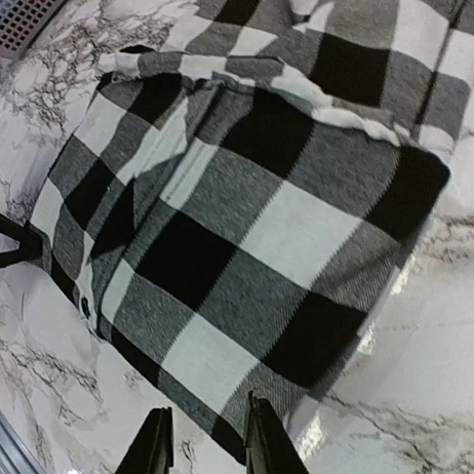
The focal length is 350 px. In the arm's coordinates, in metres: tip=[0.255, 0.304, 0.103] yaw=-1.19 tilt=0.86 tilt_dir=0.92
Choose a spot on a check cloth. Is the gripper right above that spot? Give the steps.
Check cloth: at (237, 197)
Spot straight below the gripper: (270, 390)
Gap right in the image ≈ -0.010 m
Gap up in the image ≈ 0.089 m
Image right, in the arm's axes = (cos(yaw), sin(yaw)) = (cos(-1.19), sin(-1.19)) = (0.372, -0.928)
Image up, in the arm's axes = (-sin(yaw), cos(yaw)) = (0.928, 0.372)
Move = gap right × image right + gap up × image up = -0.010 × (0.372, -0.928) + 0.089 × (0.928, 0.372) = (0.079, 0.042) m
New position = tip + move = (0.255, 0.304) + (0.079, 0.042) = (0.334, 0.346) m
Length of the move = √(0.079² + 0.042²) = 0.089 m
Lined up (within 0.02 m)? 0.089 ≥ 0.02, so no
